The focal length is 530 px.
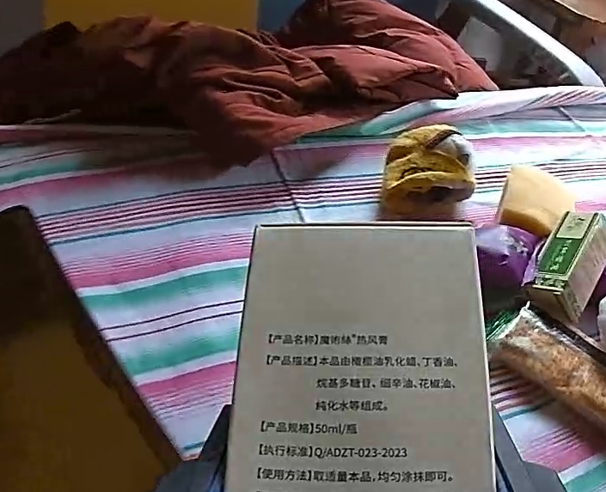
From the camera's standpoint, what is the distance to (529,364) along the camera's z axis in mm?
264

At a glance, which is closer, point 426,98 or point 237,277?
point 237,277

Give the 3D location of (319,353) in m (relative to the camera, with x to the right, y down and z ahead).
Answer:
(0.003, 0.021, 0.103)

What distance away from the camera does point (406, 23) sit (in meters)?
0.670

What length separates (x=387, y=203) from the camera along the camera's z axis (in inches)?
14.33

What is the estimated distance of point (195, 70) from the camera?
0.364 m

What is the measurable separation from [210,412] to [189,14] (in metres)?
0.784

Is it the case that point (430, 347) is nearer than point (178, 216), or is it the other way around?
point (430, 347)

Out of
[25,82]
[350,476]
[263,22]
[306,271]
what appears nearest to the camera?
[350,476]

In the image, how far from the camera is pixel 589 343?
0.888 ft

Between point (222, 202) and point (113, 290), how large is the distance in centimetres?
9.9

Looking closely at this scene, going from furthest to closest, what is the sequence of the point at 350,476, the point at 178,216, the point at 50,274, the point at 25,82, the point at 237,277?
1. the point at 25,82
2. the point at 178,216
3. the point at 237,277
4. the point at 50,274
5. the point at 350,476

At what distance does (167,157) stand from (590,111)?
485 millimetres

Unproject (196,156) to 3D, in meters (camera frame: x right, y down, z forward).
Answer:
(-0.080, -0.067, 0.386)

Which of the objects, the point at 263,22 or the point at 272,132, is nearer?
the point at 272,132

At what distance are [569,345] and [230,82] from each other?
0.285 metres

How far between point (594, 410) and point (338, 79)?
319 millimetres

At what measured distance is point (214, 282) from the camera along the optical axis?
29.9 centimetres

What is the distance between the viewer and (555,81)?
72.5cm

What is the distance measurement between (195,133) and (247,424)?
340mm

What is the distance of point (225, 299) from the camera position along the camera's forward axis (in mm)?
291

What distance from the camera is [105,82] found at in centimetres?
37.6

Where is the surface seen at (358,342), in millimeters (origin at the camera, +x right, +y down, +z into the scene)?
(11, 19, 103)
